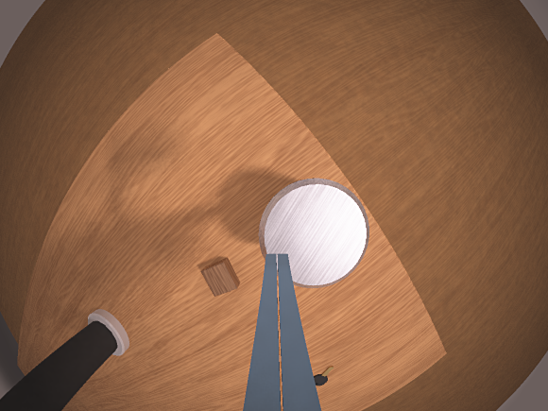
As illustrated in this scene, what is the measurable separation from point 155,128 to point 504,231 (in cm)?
168.6

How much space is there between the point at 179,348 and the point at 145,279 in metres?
0.120

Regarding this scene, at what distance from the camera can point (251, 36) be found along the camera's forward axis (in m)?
0.818

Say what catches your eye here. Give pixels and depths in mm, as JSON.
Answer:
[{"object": "key", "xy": [322, 377], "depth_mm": 255}, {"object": "block", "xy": [220, 277], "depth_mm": 233}, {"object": "can", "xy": [316, 231], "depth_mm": 135}]

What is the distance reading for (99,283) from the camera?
0.266 metres

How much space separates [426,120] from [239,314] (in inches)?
42.68

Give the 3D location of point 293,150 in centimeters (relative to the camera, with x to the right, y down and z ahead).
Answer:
(2.1, -6.1, 24.0)

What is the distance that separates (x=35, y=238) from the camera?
960mm

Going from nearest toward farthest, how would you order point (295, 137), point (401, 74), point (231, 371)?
point (295, 137) < point (231, 371) < point (401, 74)

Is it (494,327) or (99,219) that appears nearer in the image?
(99,219)

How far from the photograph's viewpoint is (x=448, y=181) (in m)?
0.822

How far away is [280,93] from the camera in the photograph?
834mm

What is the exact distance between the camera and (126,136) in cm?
24.7

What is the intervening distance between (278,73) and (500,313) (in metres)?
2.116

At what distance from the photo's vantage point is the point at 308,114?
83.6cm

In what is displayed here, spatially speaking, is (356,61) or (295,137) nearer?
(295,137)

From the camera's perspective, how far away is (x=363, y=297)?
0.248 metres

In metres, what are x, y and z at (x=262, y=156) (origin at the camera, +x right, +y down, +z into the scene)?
(-0.013, -0.055, 0.242)
